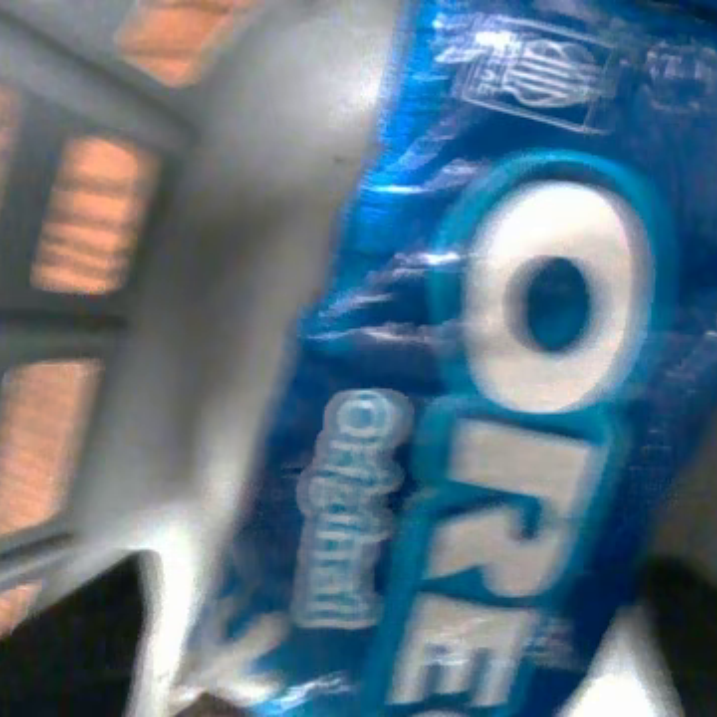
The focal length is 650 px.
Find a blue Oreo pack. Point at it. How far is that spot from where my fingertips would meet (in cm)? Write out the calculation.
Where the fingertips would meet: at (390, 589), depth ~ 9.5 cm
Blue Oreo pack: at (620, 138), depth ~ 7.4 cm
Ahead = object depth - fingertip depth = 7.4 - 9.5 = -2.1 cm
Right of the fingertips ~ 2.6 cm
Down from the fingertips ~ -5.9 cm
Straight-line distance = sqrt(ahead**2 + right**2 + down**2) = sqrt((-2.1)**2 + 2.6**2 + (-5.9)**2) = 6.8 cm
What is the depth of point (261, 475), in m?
0.083
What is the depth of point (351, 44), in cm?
9.2
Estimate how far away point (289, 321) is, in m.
0.097
